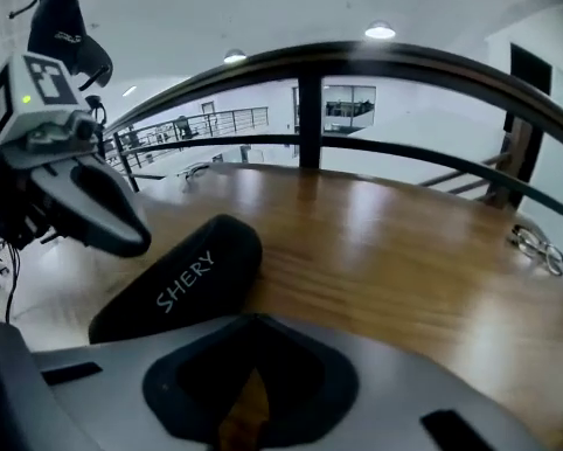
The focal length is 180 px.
Which is closest to the camera between pixel (377, 277) and pixel (254, 181)? pixel (377, 277)
Could you check which is nearer to the camera, pixel (241, 78) or pixel (180, 91)? pixel (241, 78)
distance camera pixel (291, 188)
[meters] approximately 0.326 metres
In the actual world, pixel (291, 188) is how far from pixel (389, 285) in meters? approximately 0.226 metres
